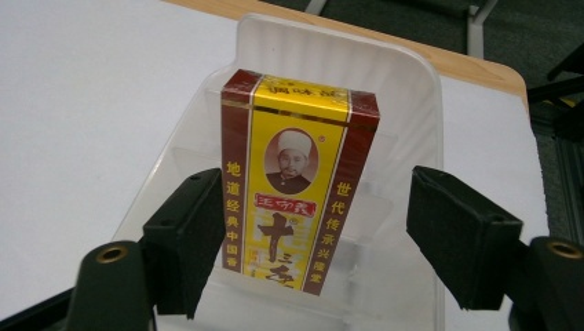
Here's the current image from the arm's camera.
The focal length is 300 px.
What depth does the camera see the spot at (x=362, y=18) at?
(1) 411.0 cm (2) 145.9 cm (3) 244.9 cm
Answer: (2)
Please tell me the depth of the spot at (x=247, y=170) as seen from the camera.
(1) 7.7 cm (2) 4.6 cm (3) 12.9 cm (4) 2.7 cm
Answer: (3)
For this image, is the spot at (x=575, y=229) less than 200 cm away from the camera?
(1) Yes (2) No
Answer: (1)
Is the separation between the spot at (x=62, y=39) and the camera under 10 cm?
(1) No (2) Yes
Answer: (1)
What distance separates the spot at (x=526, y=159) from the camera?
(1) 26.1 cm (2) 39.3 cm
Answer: (1)
